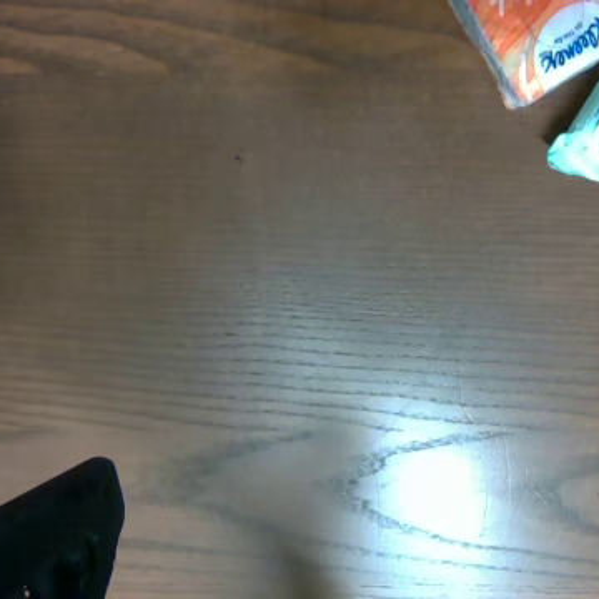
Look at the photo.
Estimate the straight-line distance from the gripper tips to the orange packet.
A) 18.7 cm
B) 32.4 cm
A) 18.7 cm

